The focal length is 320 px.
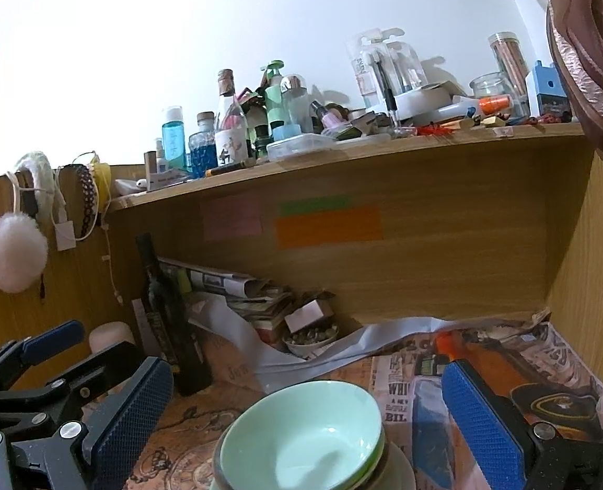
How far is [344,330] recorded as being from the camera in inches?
24.14

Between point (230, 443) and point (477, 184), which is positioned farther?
point (477, 184)

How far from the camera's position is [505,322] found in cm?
50.5

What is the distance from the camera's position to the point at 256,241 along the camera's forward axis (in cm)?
66.3

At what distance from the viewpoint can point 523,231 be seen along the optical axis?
1.554 feet

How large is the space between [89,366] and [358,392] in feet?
0.74

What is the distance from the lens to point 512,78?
0.37 metres

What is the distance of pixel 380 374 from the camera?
474mm

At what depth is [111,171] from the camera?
1.770ft

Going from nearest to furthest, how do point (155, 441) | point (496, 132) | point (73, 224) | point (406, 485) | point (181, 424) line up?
point (406, 485), point (496, 132), point (155, 441), point (181, 424), point (73, 224)

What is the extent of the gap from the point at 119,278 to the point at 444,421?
0.59m

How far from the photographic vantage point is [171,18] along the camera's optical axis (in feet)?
2.11

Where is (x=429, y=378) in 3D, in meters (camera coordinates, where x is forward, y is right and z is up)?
(0.432, 0.195, -0.200)

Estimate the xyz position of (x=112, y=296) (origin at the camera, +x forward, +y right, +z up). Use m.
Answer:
(0.523, -0.354, -0.089)

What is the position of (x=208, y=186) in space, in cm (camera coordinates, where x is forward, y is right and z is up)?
(42.5, -12.7, 8.1)

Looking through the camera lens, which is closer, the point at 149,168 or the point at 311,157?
the point at 311,157

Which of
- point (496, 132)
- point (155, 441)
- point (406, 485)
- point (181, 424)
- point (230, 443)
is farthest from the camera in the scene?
point (181, 424)

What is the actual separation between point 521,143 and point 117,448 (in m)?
0.47

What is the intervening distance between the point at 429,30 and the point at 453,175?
0.951ft

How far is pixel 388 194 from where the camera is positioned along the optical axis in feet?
1.82

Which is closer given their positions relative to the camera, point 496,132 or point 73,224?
point 496,132

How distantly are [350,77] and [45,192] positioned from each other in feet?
1.83

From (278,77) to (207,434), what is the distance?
0.58 m
